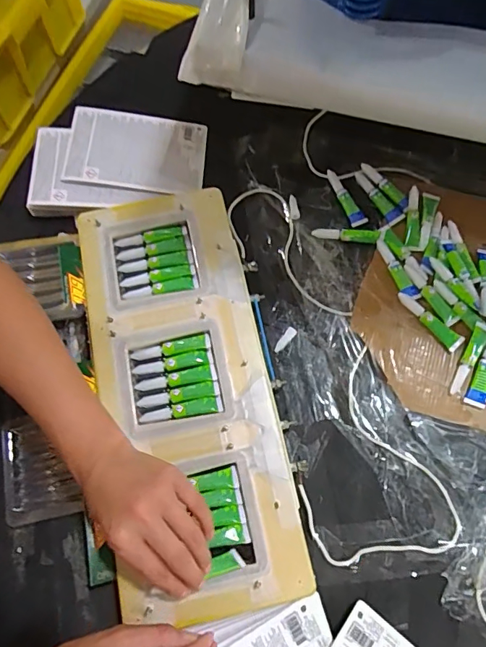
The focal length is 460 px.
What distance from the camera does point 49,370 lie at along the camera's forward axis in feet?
1.29

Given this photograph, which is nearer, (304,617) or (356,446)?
(304,617)

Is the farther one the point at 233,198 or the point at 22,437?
the point at 233,198

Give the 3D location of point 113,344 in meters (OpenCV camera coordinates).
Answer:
(-0.134, 0.021, 0.475)

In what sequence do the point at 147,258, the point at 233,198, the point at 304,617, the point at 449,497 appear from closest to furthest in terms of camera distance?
1. the point at 304,617
2. the point at 449,497
3. the point at 147,258
4. the point at 233,198

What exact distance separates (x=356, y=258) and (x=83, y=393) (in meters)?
0.33

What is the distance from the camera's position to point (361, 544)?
1.438 feet

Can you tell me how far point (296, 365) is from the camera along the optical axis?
499 mm

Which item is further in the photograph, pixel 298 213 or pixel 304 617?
pixel 298 213

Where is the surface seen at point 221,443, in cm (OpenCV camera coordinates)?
(-2.0, 11.4, 43.9)

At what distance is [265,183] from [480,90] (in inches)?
9.88

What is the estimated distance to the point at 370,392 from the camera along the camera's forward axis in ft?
1.60

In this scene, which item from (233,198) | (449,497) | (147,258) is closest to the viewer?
(449,497)

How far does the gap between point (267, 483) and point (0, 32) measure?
32.06 inches

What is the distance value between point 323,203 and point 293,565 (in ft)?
1.30

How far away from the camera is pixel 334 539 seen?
0.44 m

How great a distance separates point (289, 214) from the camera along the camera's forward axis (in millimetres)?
558

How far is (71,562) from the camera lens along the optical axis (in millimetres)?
440

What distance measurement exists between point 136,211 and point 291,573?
0.41 metres

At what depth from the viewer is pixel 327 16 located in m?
0.44

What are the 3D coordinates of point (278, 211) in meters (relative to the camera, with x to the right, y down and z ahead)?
(0.043, -0.139, 0.568)

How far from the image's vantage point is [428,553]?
17.09 inches

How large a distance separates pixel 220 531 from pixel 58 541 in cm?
16.3
